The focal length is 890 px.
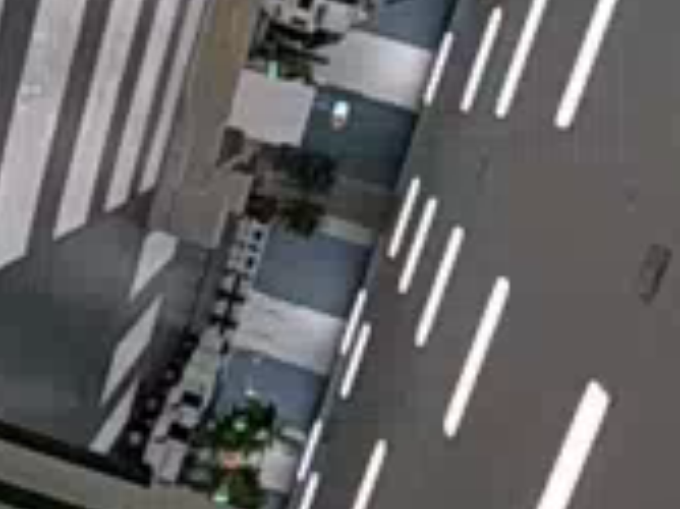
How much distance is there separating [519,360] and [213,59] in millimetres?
3253

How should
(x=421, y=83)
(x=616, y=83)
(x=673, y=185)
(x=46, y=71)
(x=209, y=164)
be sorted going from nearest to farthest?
1. (x=46, y=71)
2. (x=673, y=185)
3. (x=616, y=83)
4. (x=209, y=164)
5. (x=421, y=83)

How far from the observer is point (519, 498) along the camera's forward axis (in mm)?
4951

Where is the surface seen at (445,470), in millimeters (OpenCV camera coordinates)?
(729, 1562, 6578)

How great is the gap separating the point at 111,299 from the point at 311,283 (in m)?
8.767

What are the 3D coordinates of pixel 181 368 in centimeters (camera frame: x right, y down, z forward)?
(-213.4, 151.7, 1157.0)

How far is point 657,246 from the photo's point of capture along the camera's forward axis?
424.9 cm

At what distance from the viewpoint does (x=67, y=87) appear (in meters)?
3.588

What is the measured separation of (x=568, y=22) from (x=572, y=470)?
4147 millimetres

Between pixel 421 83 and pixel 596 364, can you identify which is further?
pixel 421 83

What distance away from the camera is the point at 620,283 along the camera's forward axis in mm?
4578

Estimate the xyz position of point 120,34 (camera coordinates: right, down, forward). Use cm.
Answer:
(-107.2, -107.0, 417.4)

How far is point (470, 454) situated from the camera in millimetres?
6111

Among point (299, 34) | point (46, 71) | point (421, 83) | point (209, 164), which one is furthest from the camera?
point (421, 83)

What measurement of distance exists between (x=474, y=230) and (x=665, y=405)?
4677 millimetres

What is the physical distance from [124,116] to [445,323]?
4.206m

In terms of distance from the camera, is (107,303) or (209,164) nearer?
(107,303)

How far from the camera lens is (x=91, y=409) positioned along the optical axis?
22.344 ft

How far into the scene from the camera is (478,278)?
299.42 inches

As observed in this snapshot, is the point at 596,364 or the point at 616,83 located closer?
the point at 596,364

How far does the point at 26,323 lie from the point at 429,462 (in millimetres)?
3931

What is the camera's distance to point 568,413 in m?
4.668

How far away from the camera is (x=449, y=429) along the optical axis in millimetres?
6865
